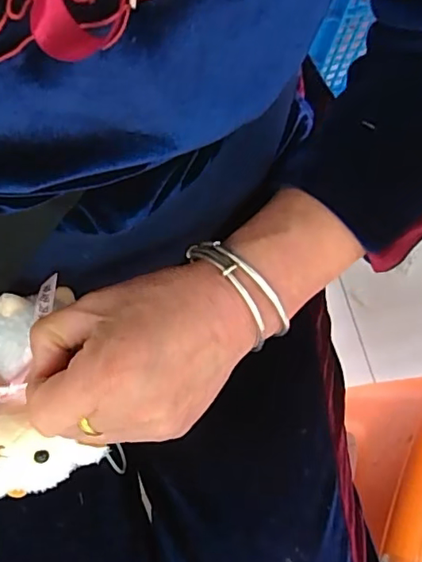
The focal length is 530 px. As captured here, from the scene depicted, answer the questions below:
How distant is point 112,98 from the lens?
0.24 m

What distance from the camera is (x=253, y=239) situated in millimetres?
280

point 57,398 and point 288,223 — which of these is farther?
point 288,223

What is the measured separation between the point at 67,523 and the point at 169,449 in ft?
0.28

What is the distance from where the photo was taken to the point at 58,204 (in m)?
0.30

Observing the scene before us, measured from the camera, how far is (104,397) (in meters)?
0.23

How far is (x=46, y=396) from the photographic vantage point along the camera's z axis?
0.23 m

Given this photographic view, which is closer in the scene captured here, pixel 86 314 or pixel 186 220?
pixel 86 314

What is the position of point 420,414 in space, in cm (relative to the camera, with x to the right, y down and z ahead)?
(18.6, 12.1, 48.3)

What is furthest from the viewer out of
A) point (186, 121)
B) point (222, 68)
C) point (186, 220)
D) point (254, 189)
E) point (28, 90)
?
point (254, 189)

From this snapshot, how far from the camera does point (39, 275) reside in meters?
0.31

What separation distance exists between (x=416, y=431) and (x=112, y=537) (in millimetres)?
293

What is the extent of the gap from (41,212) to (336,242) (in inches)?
6.33

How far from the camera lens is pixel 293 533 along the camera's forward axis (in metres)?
0.28

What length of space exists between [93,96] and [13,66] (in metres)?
0.04

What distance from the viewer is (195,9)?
0.698 ft

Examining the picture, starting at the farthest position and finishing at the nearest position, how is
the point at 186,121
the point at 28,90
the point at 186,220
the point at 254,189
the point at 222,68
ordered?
the point at 254,189 > the point at 186,220 > the point at 186,121 > the point at 222,68 > the point at 28,90

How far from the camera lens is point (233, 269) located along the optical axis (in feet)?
0.89

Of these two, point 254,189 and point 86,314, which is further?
point 254,189

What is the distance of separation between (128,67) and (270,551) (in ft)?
0.82

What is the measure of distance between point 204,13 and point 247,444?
217mm

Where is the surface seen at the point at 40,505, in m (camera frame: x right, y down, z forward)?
(-0.098, 0.129, 0.282)

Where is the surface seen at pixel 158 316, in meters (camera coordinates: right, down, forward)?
(-0.025, 0.017, 0.247)
